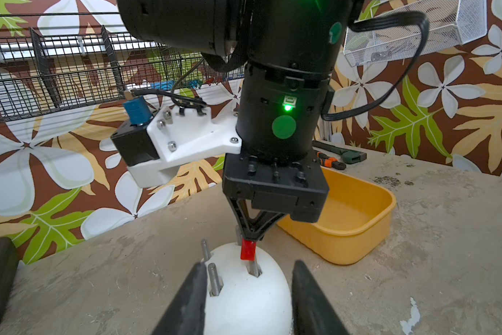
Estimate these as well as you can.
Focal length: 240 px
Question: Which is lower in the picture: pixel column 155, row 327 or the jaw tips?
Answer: Pixel column 155, row 327

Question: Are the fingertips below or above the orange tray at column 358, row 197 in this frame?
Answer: Below

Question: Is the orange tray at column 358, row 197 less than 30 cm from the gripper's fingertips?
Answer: No

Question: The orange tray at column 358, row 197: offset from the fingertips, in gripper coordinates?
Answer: 21.0 cm to the right, 22.5 cm down, 31.2 cm forward

